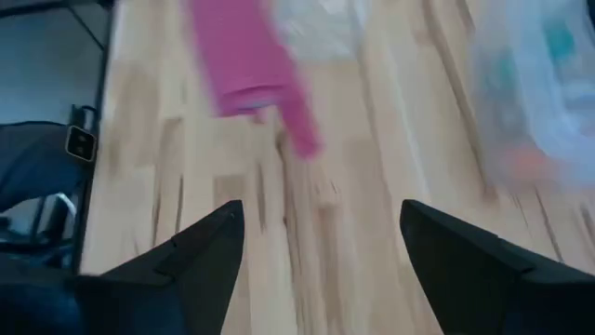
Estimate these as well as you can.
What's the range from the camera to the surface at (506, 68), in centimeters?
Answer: The surface at (506, 68) lies at roughly 35.2 cm from the camera.
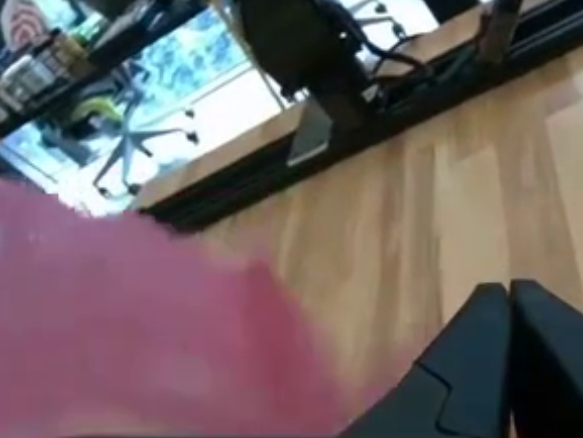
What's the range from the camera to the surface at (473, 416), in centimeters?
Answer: The surface at (473, 416) lies at roughly 6.2 cm from the camera.
